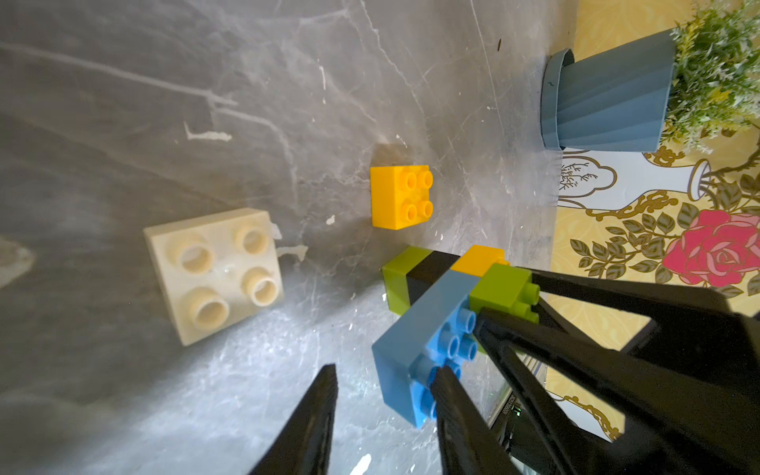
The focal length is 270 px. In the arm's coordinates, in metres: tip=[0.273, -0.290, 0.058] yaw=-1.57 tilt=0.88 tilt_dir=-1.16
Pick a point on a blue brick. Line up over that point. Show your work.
Blue brick: pixel (434, 329)
Going straight down, the gripper lands at: (304, 331)
Gap right in the picture ≈ 0.028 m
Gap up in the picture ≈ 0.009 m
Picture right, in the arm's axes = (cos(yaw), sin(yaw)) = (cos(-1.57), sin(-1.57)) = (0.001, -1.000)
Picture up, in the arm's axes = (-sin(yaw), cos(yaw)) = (1.000, 0.001)
Move = gap right · picture right + gap up · picture up = 0.028 · (0.001, -1.000) + 0.009 · (1.000, 0.001) = (0.009, -0.028) m
New position = tip + move = (0.273, -0.290) + (0.009, -0.028) = (0.282, -0.318) m
Distance to move = √(0.009² + (-0.028)²) = 0.029 m
Already lined up (within 0.02 m)? 0.029 ≥ 0.02, so no
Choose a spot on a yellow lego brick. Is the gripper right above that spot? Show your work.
Yellow lego brick: pixel (402, 206)
Going straight down, the gripper lands at: (304, 331)
Gap right in the picture ≈ 0.049 m
Gap up in the picture ≈ 0.055 m
Picture right, in the arm's axes = (cos(yaw), sin(yaw)) = (cos(-1.57), sin(-1.57)) = (0.001, -1.000)
Picture up, in the arm's axes = (-sin(yaw), cos(yaw)) = (1.000, 0.001)
Move = gap right · picture right + gap up · picture up = 0.049 · (0.001, -1.000) + 0.055 · (1.000, 0.001) = (0.055, -0.049) m
New position = tip + move = (0.273, -0.290) + (0.055, -0.049) = (0.328, -0.339) m
Distance to move = √(0.055² + (-0.049)²) = 0.074 m
Lined up (within 0.02 m)? 0.074 ≥ 0.02, so no
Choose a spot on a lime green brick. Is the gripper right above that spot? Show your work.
Lime green brick: pixel (410, 258)
Going straight down, the gripper lands at: (304, 331)
Gap right in the picture ≈ 0.073 m
Gap up in the picture ≈ 0.022 m
Picture right, in the arm's axes = (cos(yaw), sin(yaw)) = (cos(-1.57), sin(-1.57)) = (0.001, -1.000)
Picture up, in the arm's axes = (-sin(yaw), cos(yaw)) = (1.000, 0.001)
Move = gap right · picture right + gap up · picture up = 0.073 · (0.001, -1.000) + 0.022 · (1.000, 0.001) = (0.022, -0.073) m
New position = tip + move = (0.273, -0.290) + (0.022, -0.073) = (0.295, -0.363) m
Distance to move = √(0.022² + (-0.073)²) = 0.076 m
Lined up (within 0.02 m)? 0.076 ≥ 0.02, so no
